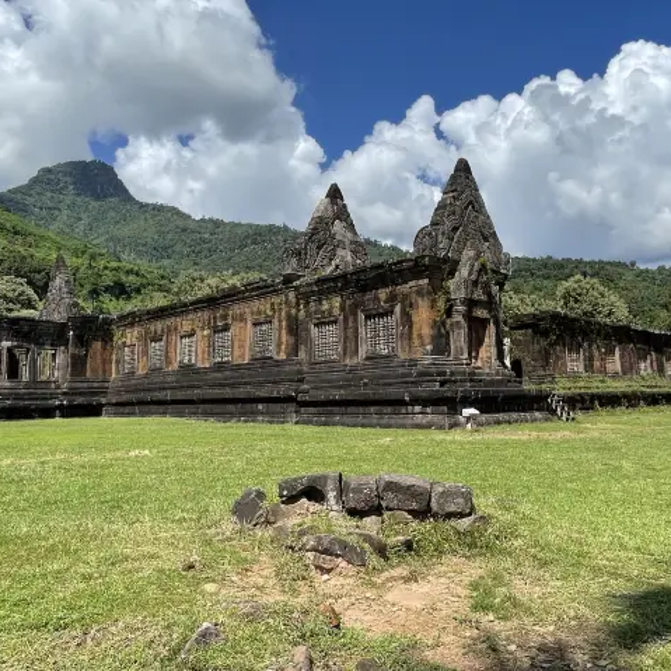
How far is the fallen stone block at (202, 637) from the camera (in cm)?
361.9
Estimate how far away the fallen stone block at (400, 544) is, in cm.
532.8
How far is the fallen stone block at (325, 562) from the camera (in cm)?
499.2
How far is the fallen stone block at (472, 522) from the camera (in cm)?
569.1
